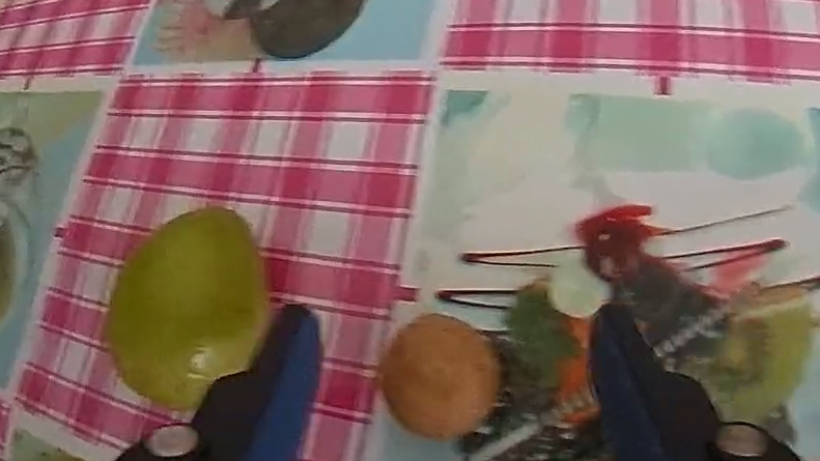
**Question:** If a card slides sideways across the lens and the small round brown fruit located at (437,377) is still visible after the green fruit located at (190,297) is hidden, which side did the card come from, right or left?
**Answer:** Left

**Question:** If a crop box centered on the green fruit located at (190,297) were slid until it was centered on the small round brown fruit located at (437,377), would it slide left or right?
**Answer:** Right

